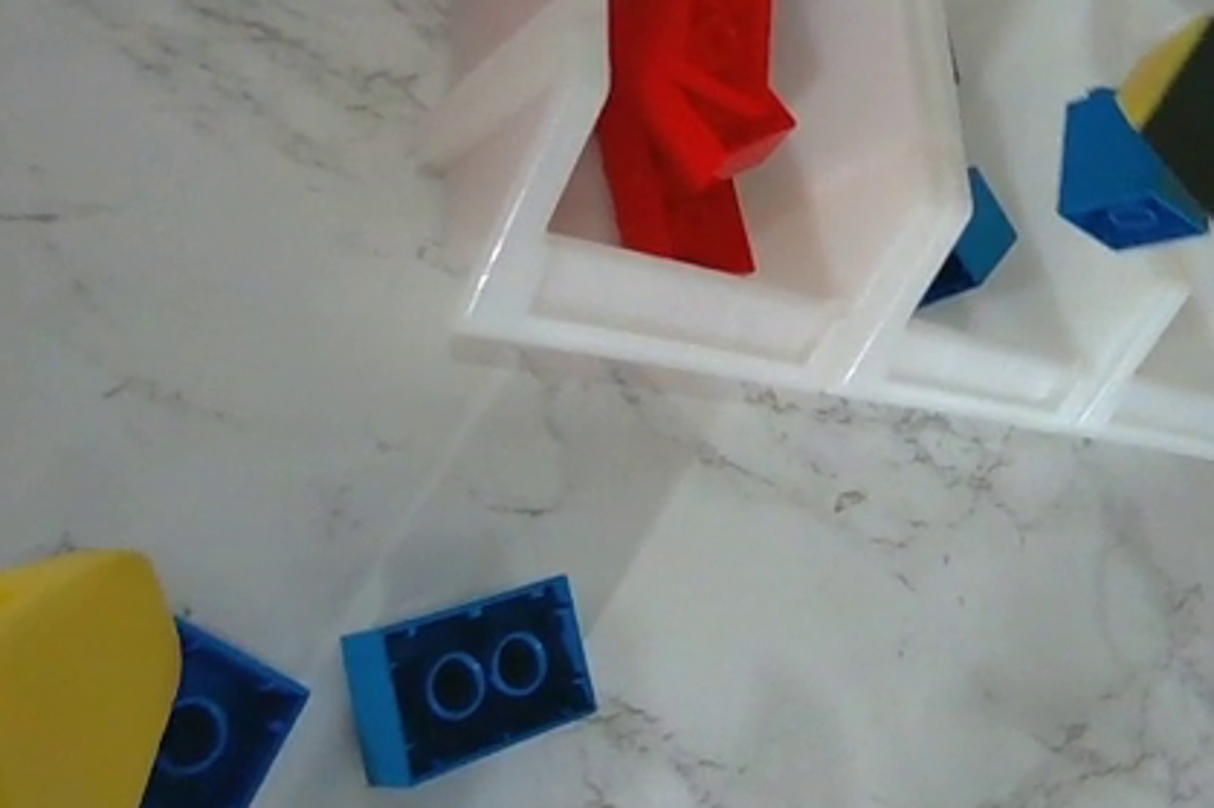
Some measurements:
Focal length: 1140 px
Q: In the real world, how wide is the blue brick seen at [453, 687]?
A: 1.2 inches.
